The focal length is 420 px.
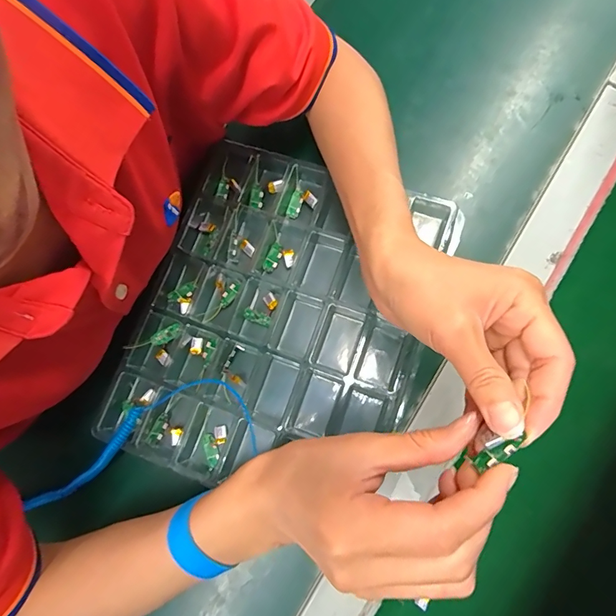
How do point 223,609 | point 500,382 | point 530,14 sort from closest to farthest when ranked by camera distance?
point 500,382, point 223,609, point 530,14

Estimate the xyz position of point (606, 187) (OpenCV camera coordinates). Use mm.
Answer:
(270, -109, 379)

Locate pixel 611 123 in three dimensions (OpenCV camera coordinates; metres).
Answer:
(0.280, -0.170, 0.387)

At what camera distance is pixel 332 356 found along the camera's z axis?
1.244 feet

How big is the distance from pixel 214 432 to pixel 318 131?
271 millimetres

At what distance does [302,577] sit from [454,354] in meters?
0.246

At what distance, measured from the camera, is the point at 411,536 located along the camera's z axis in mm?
169

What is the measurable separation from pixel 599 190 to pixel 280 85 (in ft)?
0.968

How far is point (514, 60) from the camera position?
15.99 inches

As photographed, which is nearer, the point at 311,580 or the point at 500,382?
the point at 500,382

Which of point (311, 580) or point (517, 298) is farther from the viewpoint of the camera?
point (311, 580)

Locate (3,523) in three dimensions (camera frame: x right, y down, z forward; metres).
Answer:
(-0.192, 0.136, 0.264)

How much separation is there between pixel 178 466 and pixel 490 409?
0.254 m

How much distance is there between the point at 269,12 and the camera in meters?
0.274

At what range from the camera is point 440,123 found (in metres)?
0.405

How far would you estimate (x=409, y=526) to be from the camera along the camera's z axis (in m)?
0.172

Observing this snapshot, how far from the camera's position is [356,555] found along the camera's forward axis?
17.4 centimetres

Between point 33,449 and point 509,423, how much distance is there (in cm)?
42.5

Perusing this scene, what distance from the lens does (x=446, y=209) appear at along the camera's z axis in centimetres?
36.3

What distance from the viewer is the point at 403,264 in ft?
0.754

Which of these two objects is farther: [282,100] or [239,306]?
[239,306]

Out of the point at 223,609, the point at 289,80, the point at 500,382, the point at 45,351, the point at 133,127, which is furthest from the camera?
the point at 223,609
